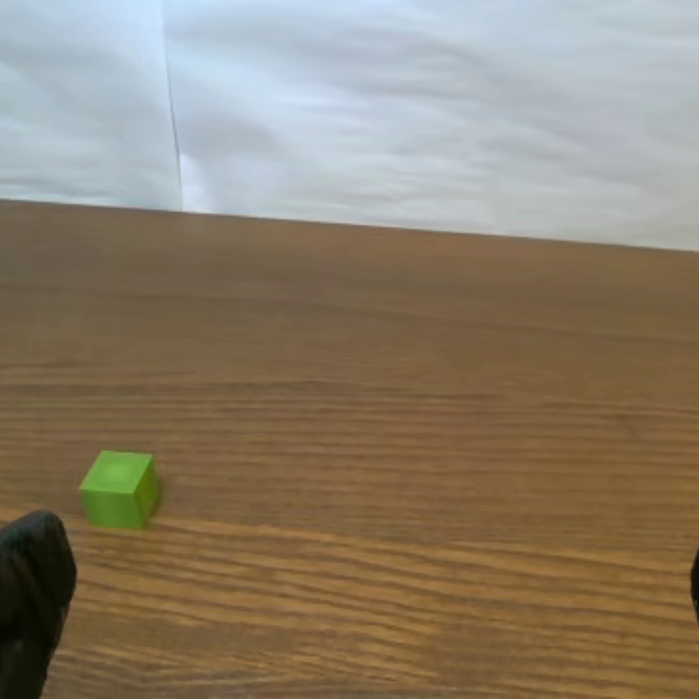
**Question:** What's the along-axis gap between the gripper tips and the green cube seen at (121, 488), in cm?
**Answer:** 16.0 centimetres

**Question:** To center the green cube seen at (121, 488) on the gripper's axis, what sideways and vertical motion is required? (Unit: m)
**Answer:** 0.126 metres left, 0.124 metres down

